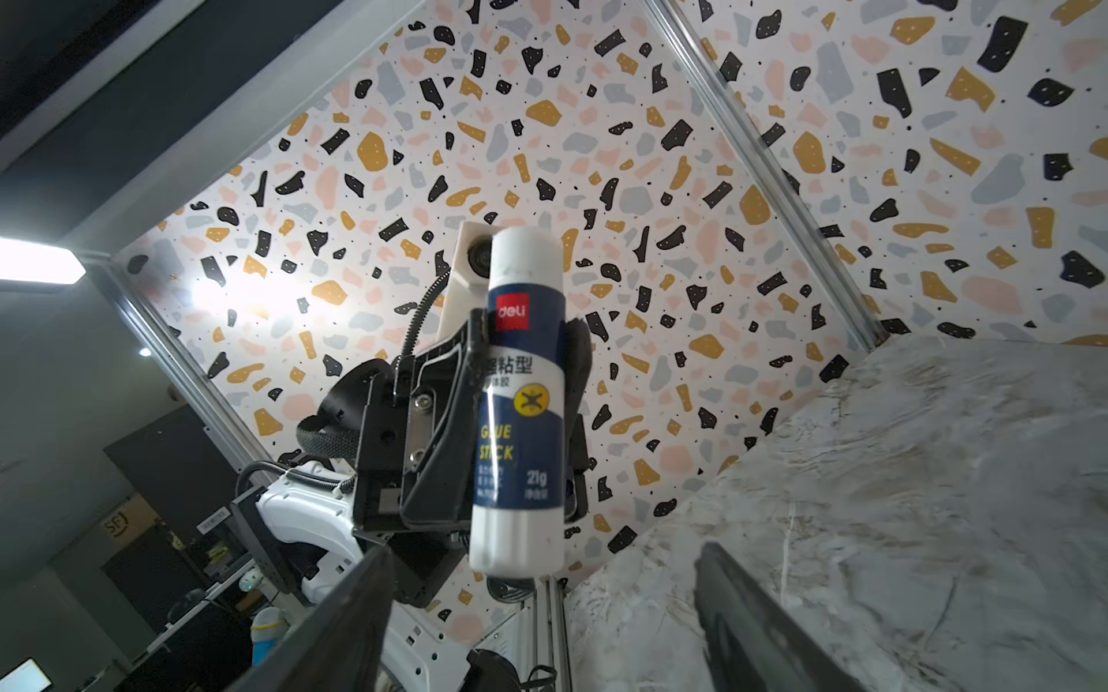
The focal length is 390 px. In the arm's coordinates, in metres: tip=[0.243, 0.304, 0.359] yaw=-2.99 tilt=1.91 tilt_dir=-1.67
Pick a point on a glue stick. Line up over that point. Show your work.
Glue stick: pixel (517, 529)
Where the gripper would land: (541, 564)
Error right in the image ≈ -0.001 m
Error up in the image ≈ 0.001 m
Image right, in the arm's axes = (cos(yaw), sin(yaw)) = (cos(-2.99), sin(-2.99)) = (-0.989, -0.151)
Image up, in the arm's axes = (-sin(yaw), cos(yaw)) = (0.151, -0.989)
Move = error right × image right + error up × image up = -0.001 × (-0.989, -0.151) + 0.001 × (0.151, -0.989) = (0.001, -0.001) m
Goal = tip + move = (0.243, 0.304) + (0.001, -0.001) = (0.244, 0.303) m
Length of the move = √(0.001² + (-0.001)²) = 0.001 m
Lined up before moving (within 0.02 m)? 0.001 < 0.02, so yes
